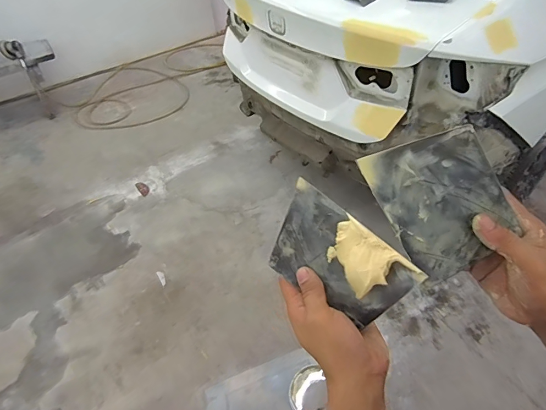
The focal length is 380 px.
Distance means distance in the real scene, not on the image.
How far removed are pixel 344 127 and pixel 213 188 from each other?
4.256ft

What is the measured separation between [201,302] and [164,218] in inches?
27.08

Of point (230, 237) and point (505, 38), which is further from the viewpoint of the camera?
point (230, 237)

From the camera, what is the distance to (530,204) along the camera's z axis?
2085 mm

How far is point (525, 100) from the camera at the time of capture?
1701mm

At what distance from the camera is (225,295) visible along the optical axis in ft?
6.442

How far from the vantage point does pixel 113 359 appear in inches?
66.61

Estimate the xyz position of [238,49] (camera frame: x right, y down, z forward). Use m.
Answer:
(-0.160, -0.740, 1.827)

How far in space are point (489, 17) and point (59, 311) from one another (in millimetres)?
2157

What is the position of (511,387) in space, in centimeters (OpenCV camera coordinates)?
(96.4, 73.5, 144.9)

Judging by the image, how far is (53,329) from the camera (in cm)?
182.8

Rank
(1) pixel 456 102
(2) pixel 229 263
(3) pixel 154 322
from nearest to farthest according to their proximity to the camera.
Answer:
(1) pixel 456 102
(3) pixel 154 322
(2) pixel 229 263

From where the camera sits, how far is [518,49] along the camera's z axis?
1451 millimetres

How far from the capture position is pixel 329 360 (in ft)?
1.066

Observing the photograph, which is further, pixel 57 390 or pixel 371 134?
pixel 57 390

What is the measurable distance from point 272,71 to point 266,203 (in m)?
0.830

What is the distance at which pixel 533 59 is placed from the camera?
1439 mm

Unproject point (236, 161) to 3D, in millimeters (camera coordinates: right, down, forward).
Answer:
(-240, -294, 2598)

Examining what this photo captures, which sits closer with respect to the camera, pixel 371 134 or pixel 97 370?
pixel 371 134

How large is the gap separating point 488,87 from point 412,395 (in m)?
1.187

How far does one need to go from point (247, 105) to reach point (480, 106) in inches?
54.73

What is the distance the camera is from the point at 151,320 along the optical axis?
1.812m

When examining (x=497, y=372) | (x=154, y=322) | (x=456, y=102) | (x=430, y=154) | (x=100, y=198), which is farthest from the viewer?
(x=100, y=198)
